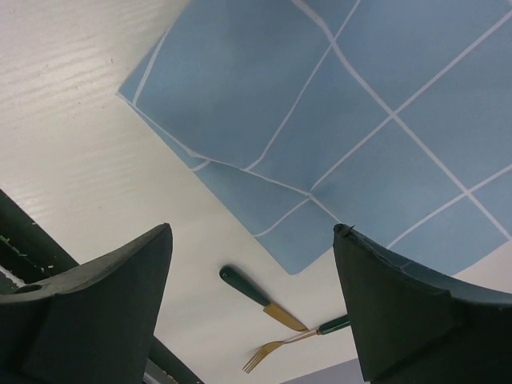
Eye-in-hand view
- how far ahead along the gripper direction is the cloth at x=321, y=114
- 86 millimetres more.
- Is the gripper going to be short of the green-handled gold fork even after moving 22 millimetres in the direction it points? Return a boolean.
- True
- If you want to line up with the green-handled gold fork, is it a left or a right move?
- My answer: right.
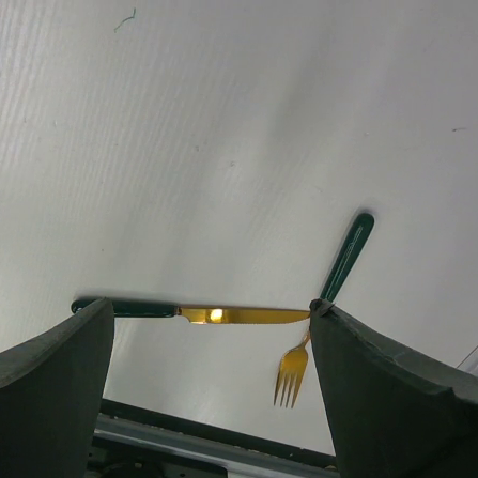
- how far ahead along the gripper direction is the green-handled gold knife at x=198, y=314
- 98 millimetres more.
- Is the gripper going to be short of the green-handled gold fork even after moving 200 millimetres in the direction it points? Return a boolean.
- False
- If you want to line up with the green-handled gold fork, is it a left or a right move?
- My answer: right.
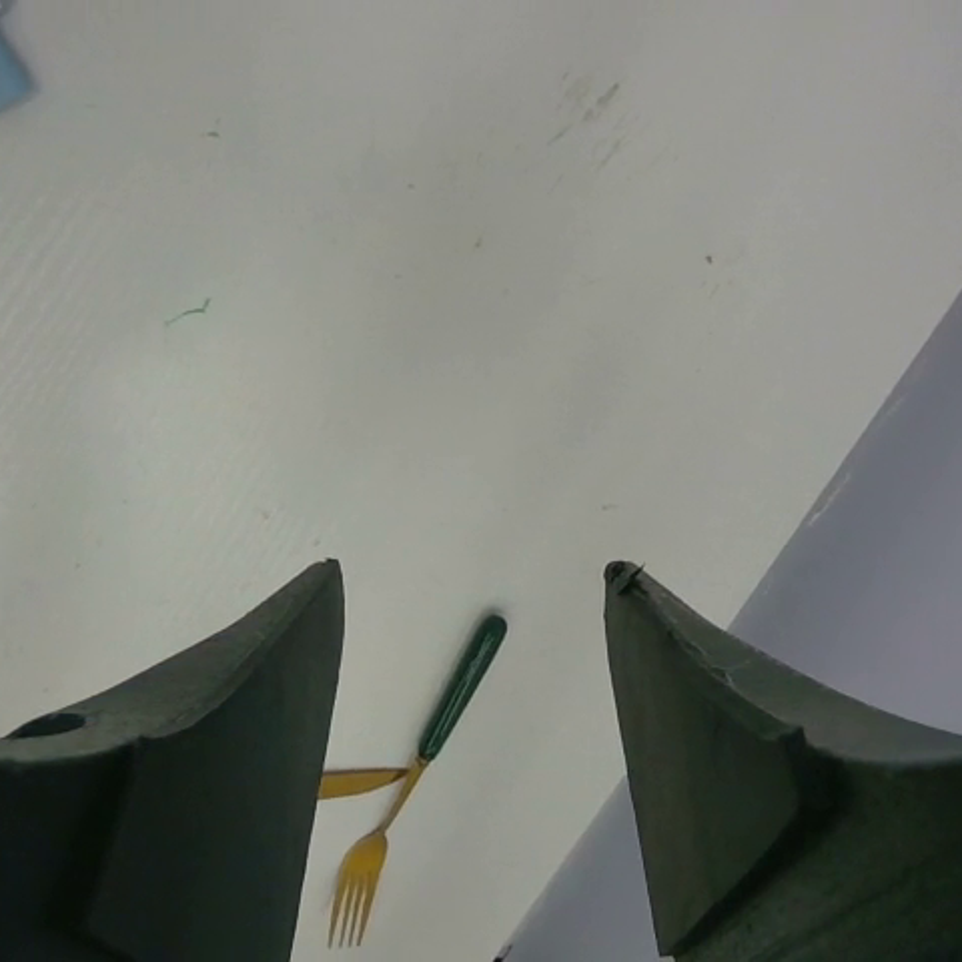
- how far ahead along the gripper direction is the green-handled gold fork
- 22 millimetres more.
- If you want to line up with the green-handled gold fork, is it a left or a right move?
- My answer: left.
